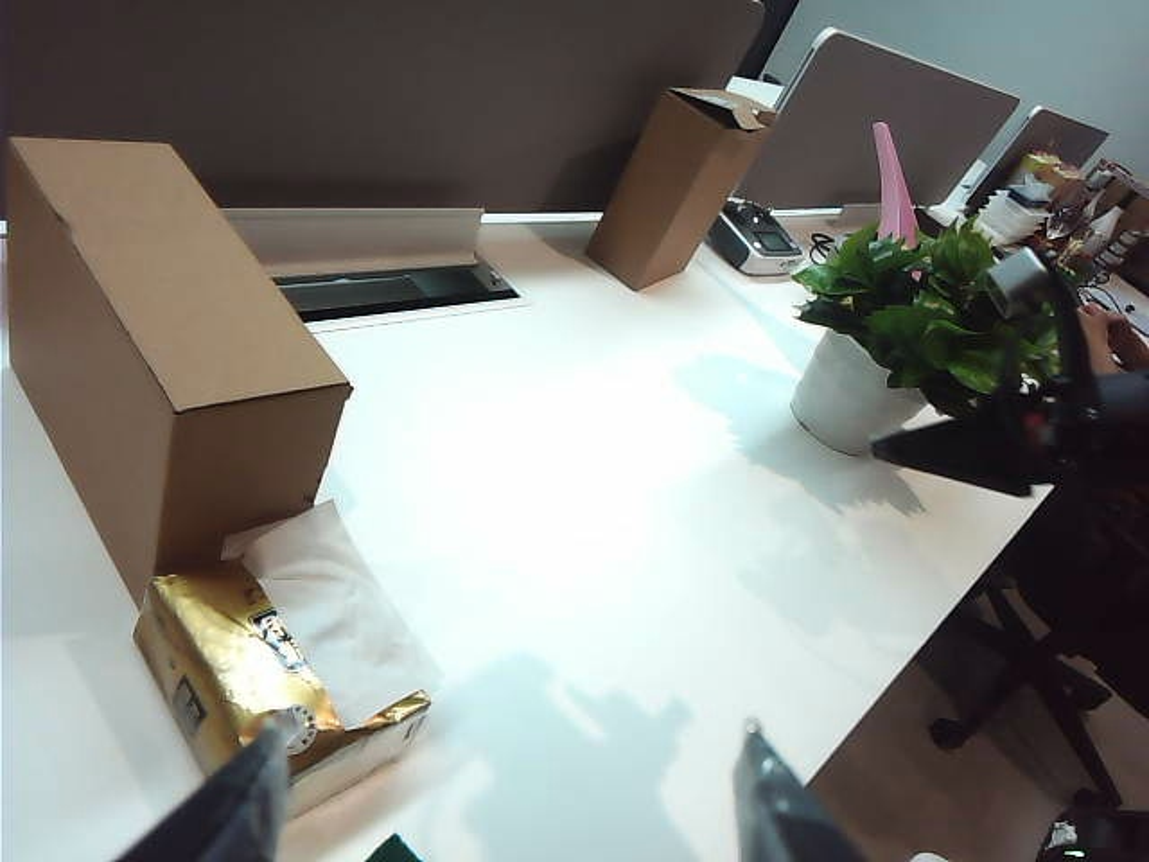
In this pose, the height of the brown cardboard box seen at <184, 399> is 177mm.
